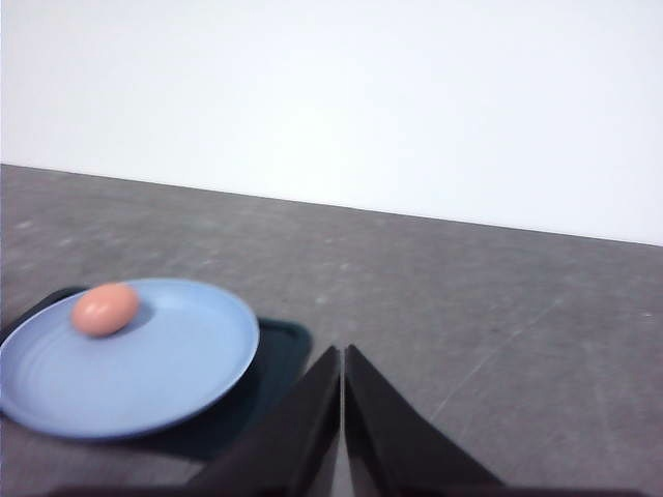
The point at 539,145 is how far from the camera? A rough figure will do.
That's 27 in.
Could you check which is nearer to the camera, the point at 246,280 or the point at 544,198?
The point at 246,280 is closest.
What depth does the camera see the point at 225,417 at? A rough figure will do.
That's 14 in.
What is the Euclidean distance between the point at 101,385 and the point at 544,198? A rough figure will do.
Best guess: 25 in.
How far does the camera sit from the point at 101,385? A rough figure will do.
About 15 in.
